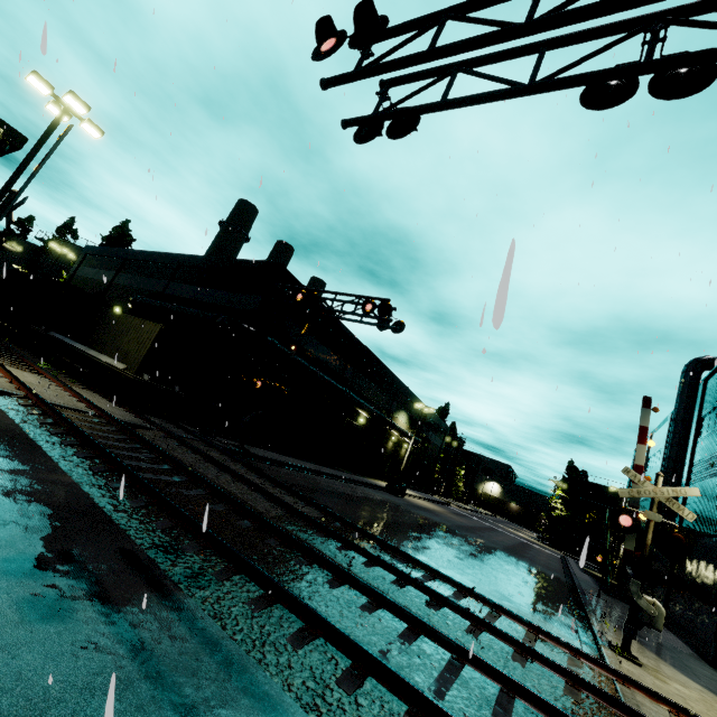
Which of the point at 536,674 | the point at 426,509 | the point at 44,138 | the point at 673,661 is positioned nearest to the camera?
the point at 536,674

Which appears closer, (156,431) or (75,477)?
(75,477)

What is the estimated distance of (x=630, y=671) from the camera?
8.69m

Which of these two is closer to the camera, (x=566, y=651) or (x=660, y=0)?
(x=660, y=0)

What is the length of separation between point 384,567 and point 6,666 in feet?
24.1

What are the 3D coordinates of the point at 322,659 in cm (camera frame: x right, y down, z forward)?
(-44, 366, 436)

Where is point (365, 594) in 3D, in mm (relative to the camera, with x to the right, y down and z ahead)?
(134, 4340, 6598)

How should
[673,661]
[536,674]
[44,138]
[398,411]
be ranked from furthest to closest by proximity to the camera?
[398,411] → [44,138] → [673,661] → [536,674]

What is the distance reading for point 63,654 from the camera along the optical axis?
318 centimetres

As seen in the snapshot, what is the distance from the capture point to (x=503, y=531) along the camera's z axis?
1860 inches

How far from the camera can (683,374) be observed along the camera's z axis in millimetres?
23016

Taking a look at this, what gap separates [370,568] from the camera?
28.3 feet

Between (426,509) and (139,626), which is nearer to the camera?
(139,626)

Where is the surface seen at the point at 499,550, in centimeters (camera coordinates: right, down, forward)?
(956, 1306, 2438)

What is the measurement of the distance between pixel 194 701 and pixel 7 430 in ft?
26.7

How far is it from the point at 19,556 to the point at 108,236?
49.9 metres

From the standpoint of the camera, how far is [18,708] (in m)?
2.61

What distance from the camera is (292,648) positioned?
438 centimetres

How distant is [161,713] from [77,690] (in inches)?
27.5

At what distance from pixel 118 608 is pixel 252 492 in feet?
24.1

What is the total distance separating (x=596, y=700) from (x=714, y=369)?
23962 millimetres

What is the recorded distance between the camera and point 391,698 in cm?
410

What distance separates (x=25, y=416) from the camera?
30.4 ft
